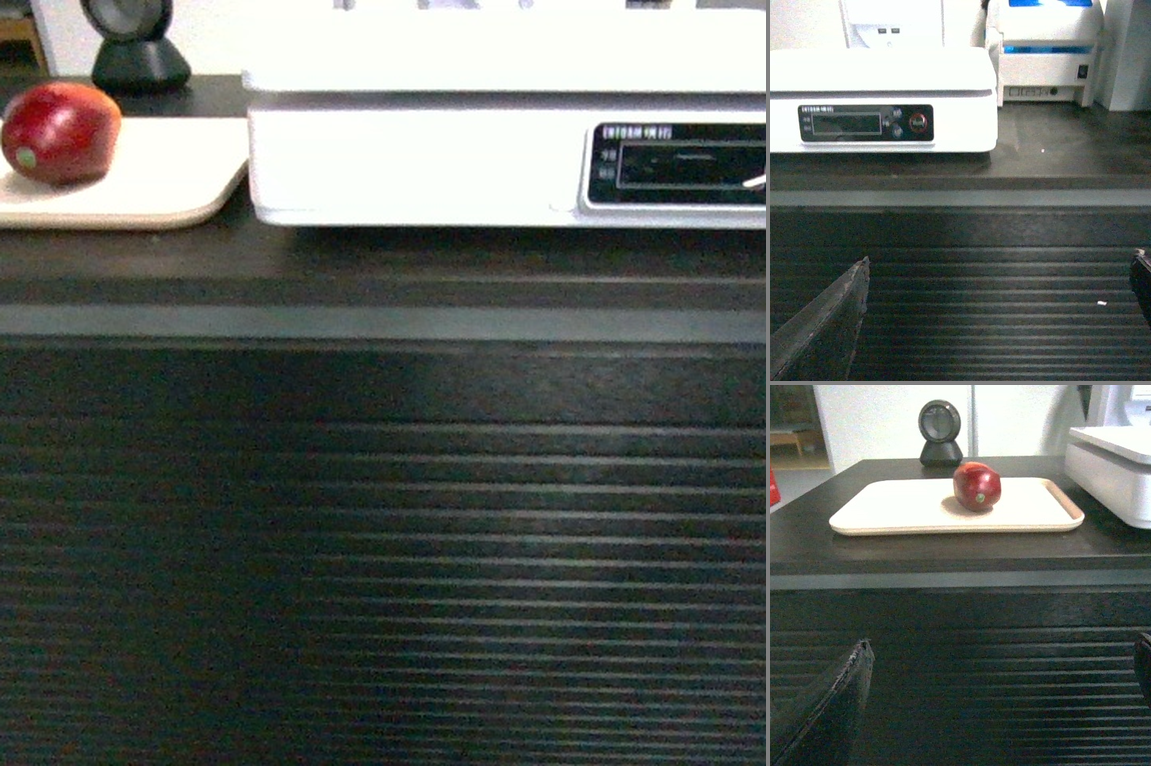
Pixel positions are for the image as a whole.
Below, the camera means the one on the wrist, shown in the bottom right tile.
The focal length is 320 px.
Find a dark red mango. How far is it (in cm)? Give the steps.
Pixel: (976, 487)
Opposite edges: (953, 486), (1001, 486)
Size in pixels = 1001 - 953 = 48 px
Real size ≈ 6.3 cm
Depth = focal length · real size / size in pixels = 320 · 6.3 / 48 = 42.0 cm
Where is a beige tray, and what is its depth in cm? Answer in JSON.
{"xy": [901, 508], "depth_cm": 45.7}
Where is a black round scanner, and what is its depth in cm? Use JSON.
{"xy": [941, 432], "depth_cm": 71.3}
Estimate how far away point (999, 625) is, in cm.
34.4
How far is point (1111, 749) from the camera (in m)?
0.443
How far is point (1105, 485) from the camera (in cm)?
38.8
